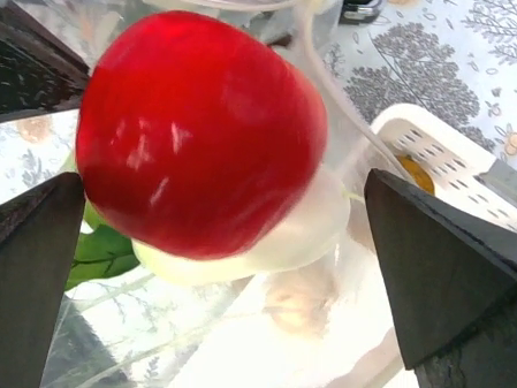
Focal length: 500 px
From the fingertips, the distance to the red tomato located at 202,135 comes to 3 centimetres.
